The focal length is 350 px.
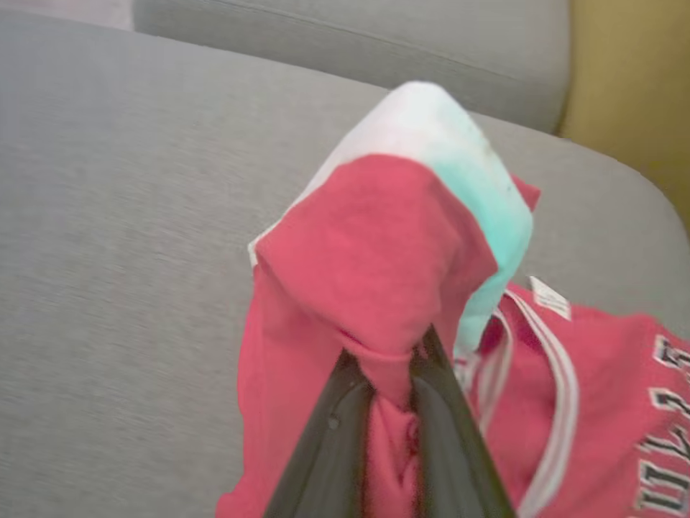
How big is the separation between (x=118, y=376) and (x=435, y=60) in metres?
0.428

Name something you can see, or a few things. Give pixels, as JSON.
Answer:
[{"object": "red garment", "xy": [372, 244]}]

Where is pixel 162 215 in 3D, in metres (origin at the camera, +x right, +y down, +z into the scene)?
(-0.122, -0.029, 0.257)

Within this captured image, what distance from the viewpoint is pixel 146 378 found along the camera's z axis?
0.688 ft

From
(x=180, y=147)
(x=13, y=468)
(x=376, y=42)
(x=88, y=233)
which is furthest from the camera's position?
(x=376, y=42)

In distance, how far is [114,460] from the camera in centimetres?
19.3

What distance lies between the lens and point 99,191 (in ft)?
0.868

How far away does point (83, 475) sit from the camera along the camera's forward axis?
19.0 centimetres

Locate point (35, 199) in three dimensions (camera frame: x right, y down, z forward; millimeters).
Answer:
(-207, -39, 260)

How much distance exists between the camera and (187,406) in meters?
0.204

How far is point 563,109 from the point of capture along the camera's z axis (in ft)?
1.407

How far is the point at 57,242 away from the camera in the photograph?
245 mm

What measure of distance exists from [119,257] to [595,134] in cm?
52.2

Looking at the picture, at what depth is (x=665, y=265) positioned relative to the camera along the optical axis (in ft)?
0.912

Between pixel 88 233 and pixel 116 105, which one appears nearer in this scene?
pixel 88 233

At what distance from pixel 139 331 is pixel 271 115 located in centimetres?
19.8

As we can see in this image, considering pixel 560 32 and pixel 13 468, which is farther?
pixel 560 32

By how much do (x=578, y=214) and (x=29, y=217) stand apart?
41.2 cm
